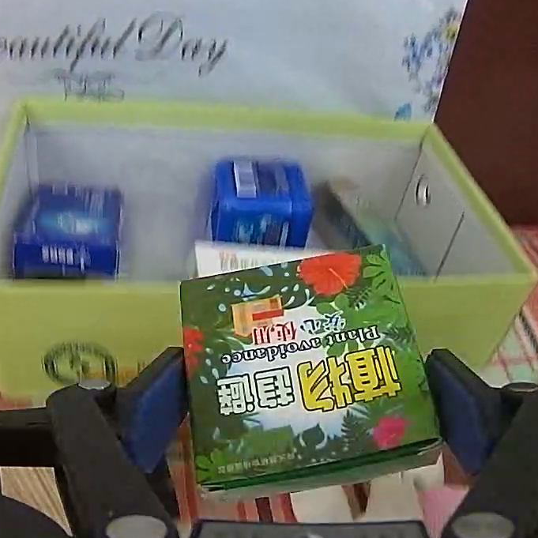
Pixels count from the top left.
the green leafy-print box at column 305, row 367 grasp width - 0.055 metres
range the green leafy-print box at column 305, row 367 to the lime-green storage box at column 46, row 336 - 0.152 metres
